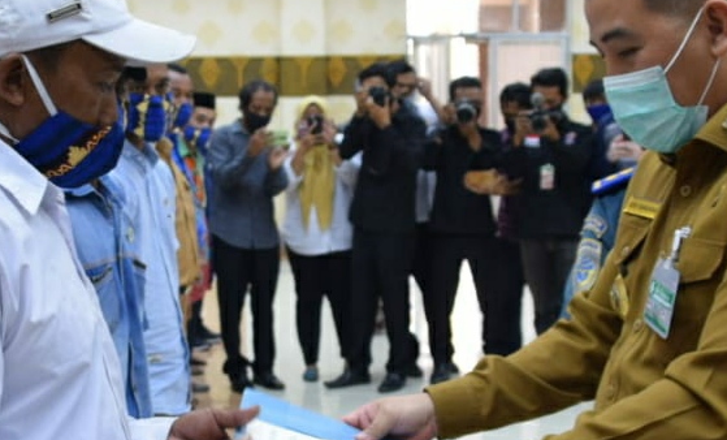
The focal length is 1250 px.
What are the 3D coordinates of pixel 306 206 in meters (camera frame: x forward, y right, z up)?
(6.83, -0.31, 0.07)

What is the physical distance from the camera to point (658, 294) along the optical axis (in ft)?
5.08

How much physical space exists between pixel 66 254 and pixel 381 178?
17.1ft

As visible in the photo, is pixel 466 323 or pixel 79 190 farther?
pixel 466 323

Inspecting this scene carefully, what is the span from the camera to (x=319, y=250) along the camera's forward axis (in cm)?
678

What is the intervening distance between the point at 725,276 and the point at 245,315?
27.2 feet

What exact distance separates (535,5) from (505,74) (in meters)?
0.83

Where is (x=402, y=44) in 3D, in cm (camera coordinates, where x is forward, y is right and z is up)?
(1359, 42, 187)

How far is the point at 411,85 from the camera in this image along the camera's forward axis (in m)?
6.97

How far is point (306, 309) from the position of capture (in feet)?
22.4

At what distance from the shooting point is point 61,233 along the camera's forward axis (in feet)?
4.94

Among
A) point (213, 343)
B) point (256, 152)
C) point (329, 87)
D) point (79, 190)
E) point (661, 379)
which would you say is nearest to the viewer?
point (661, 379)

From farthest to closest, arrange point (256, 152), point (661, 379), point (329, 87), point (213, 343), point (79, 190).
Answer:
point (329, 87), point (213, 343), point (256, 152), point (79, 190), point (661, 379)

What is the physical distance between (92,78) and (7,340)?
13.8 inches

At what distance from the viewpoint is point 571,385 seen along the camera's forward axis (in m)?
1.87

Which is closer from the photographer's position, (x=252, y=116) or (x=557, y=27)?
(x=252, y=116)

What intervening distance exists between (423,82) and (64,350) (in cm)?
623

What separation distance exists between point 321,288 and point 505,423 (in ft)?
16.4

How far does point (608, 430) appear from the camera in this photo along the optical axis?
1.43m

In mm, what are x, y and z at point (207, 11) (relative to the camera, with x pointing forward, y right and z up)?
(13537, -1653, 2208)

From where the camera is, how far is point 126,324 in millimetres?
2521

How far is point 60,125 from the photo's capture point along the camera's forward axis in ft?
4.95

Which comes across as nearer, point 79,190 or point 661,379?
point 661,379
